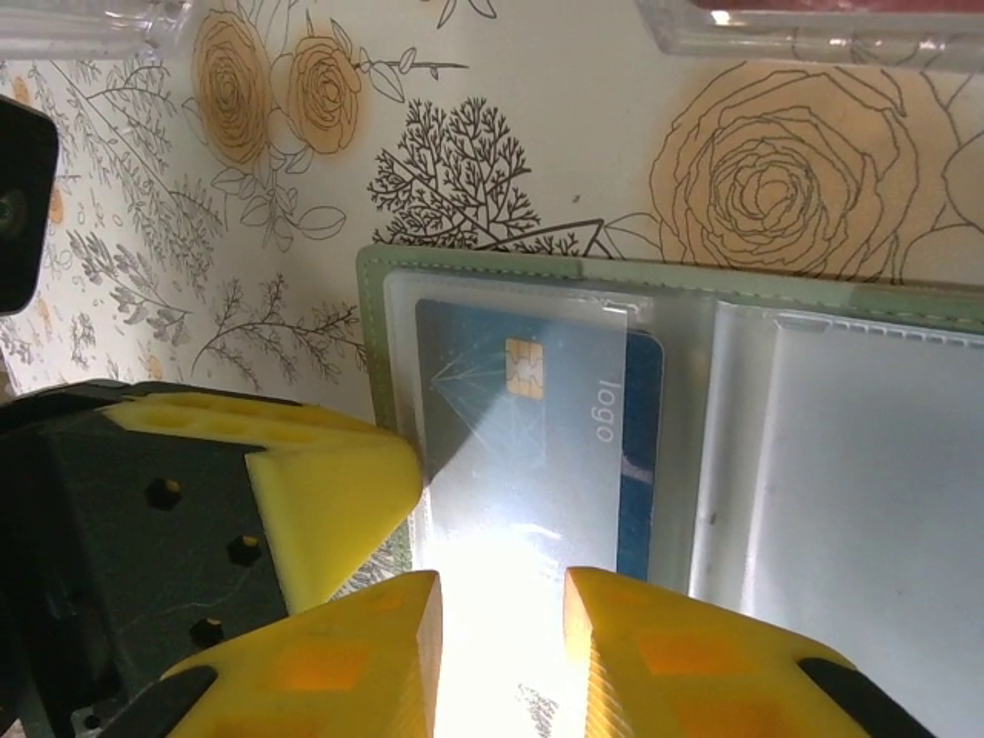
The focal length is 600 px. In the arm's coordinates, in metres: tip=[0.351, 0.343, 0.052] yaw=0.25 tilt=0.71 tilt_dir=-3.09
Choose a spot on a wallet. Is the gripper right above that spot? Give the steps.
Wallet: pixel (463, 266)
Going straight down, the gripper lands at: (596, 521)
Error right in the image ≈ -0.036 m
Error up in the image ≈ 0.044 m
Image right, in the arm's axes = (cos(yaw), sin(yaw)) = (cos(0.25), sin(0.25)) = (0.969, 0.247)
Image up, in the arm's axes = (-sin(yaw), cos(yaw)) = (-0.247, 0.969)
Move = error right × image right + error up × image up = -0.036 × (0.969, 0.247) + 0.044 × (-0.247, 0.969) = (-0.046, 0.034) m
Target = tip + move = (0.351, 0.343) + (-0.046, 0.034) = (0.305, 0.377) m
Distance to move = √((-0.046)² + 0.034²) = 0.057 m
Lined up (within 0.02 m)? 0.057 ≥ 0.02, so no
